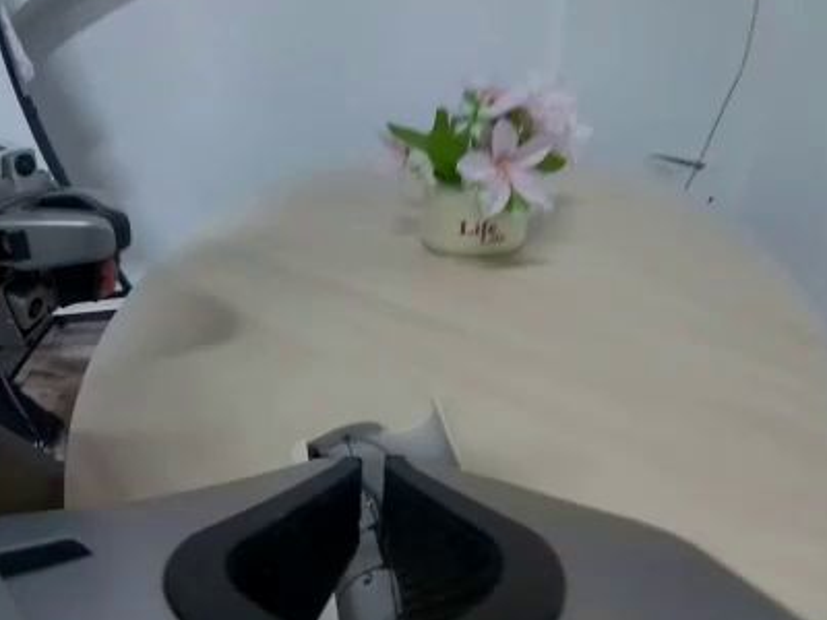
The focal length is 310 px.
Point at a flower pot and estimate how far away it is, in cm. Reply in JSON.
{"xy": [453, 226], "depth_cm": 30.8}
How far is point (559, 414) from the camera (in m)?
0.192
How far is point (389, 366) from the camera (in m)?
0.241
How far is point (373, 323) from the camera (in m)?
0.283
